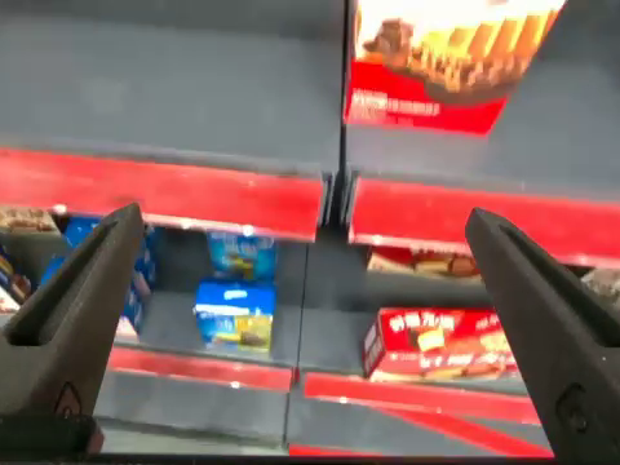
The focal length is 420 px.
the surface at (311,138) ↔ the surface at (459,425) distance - 69.4 cm
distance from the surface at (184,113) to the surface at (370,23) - 13.4 cm
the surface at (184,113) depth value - 28.2 cm
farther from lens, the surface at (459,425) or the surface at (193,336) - the surface at (459,425)
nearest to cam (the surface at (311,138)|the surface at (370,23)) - the surface at (370,23)
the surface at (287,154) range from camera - 26.4 cm
